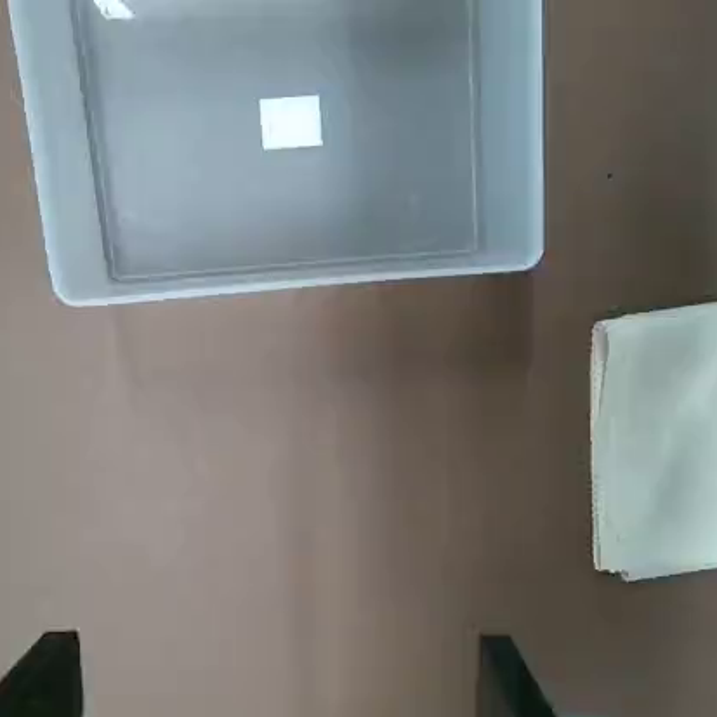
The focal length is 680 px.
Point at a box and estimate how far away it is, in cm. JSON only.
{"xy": [282, 276], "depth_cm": 48.7}
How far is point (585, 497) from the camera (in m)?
0.595
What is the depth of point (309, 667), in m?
0.617
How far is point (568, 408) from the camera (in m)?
0.576
